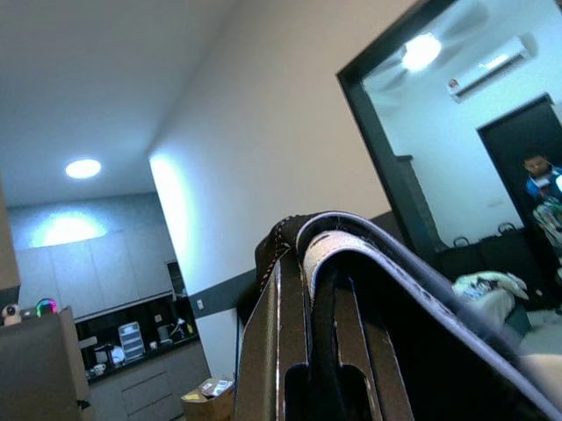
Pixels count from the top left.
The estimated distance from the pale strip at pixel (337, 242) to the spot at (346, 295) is 1.3 cm.
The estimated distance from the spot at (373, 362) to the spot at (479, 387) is 2.8 cm.
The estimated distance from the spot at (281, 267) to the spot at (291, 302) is 1.1 cm.
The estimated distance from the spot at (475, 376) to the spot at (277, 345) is 4.3 cm.
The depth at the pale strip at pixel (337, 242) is 8.4 cm.
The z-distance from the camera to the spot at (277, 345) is 6.8 cm.
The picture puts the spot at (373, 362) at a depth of 6.7 cm.
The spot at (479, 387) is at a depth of 7.6 cm.
